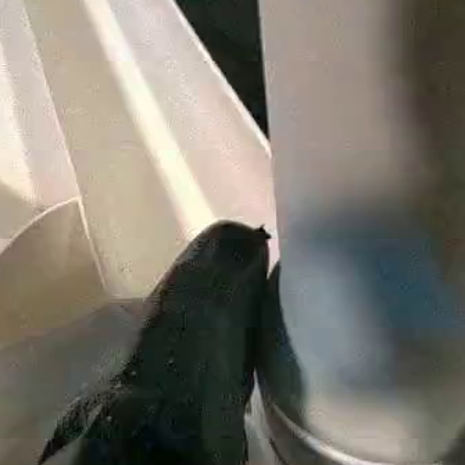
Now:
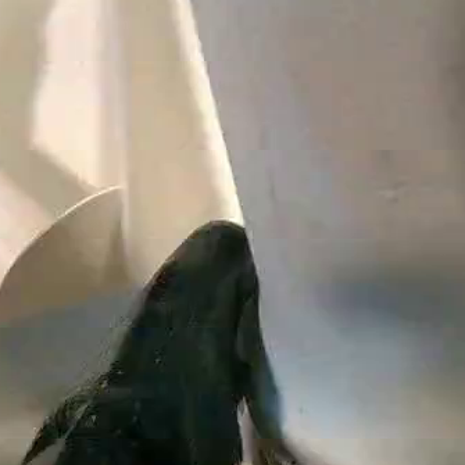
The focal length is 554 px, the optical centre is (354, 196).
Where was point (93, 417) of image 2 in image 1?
on the gripper
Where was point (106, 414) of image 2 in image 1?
on the gripper
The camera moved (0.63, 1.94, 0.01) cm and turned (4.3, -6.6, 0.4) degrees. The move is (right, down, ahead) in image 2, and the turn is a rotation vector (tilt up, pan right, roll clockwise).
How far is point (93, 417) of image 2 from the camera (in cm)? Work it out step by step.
Match in image 1: it moves with the camera, so can't triangulate
Depth by eye ≈ 6.2 cm
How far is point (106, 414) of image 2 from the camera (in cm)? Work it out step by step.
Match in image 1: it moves with the camera, so can't triangulate
Depth by eye ≈ 6.2 cm
